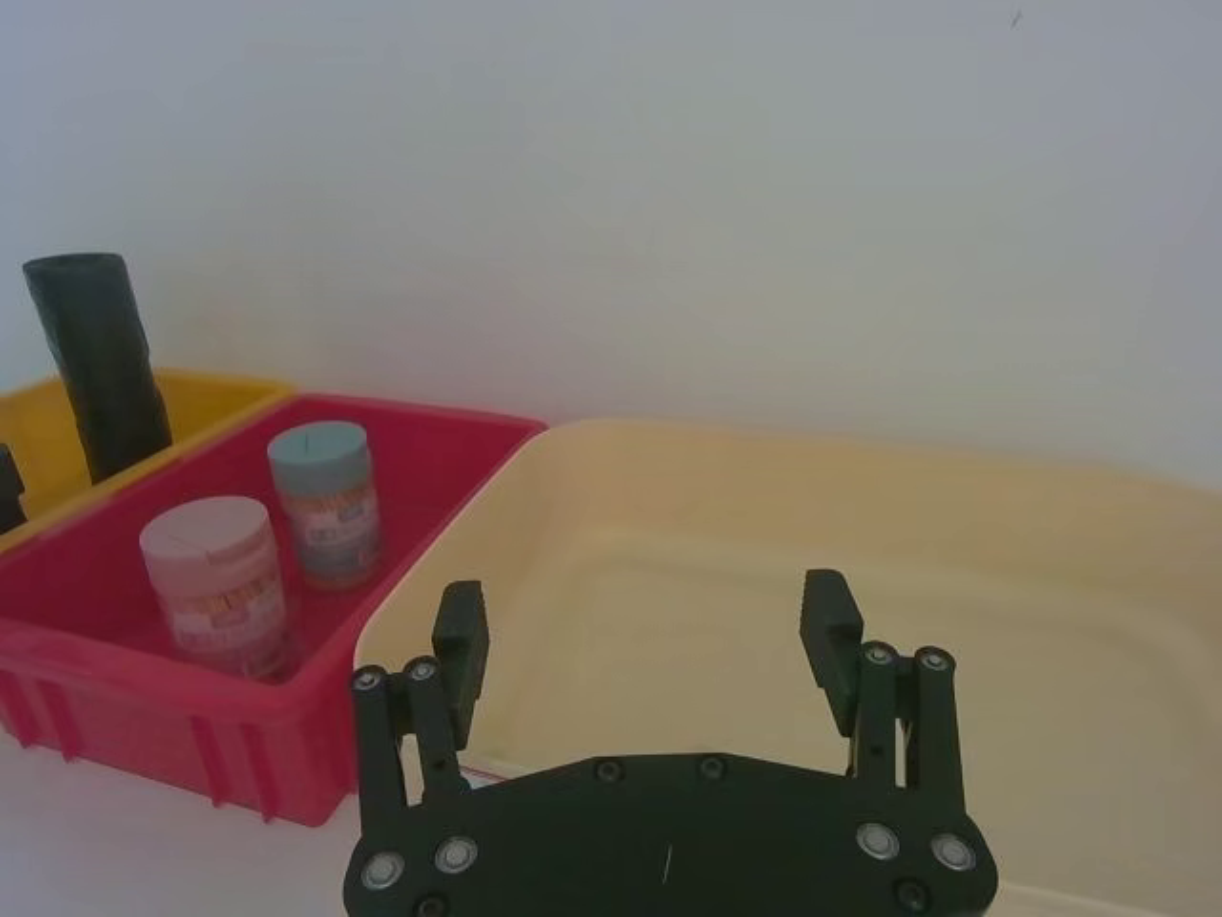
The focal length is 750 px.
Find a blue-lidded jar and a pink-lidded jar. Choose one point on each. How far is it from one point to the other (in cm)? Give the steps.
Blue-lidded jar: pixel (319, 459), depth ≈ 36.4 cm
Pink-lidded jar: pixel (210, 549), depth ≈ 29.4 cm
Gap in the image plane ≈ 3.9 cm
Depth gap = 36.4 - 29.4 = 7.0 cm
Straight-line distance = √(gap in the image plane² + depth gap²) = √(3.9² + 7.0²) = 8.0 cm
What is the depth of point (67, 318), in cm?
38.2
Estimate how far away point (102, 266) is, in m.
0.387
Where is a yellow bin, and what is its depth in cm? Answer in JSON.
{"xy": [205, 402], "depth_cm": 50.2}
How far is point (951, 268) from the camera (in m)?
0.365
